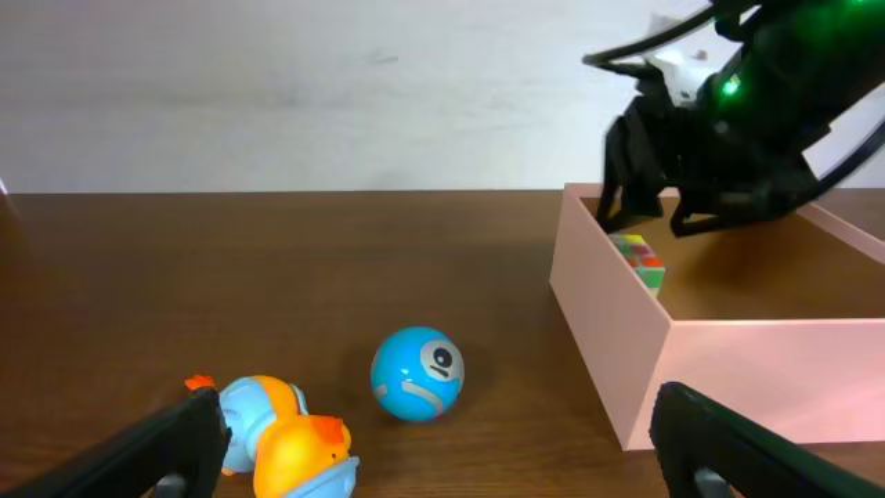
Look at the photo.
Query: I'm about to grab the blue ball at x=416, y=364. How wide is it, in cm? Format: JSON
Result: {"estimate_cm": 5.4}
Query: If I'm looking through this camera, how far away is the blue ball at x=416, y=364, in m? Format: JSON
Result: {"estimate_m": 0.261}
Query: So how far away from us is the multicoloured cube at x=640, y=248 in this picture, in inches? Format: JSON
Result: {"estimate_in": 14.4}
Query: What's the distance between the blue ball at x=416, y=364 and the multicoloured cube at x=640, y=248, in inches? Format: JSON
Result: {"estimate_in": 8.5}
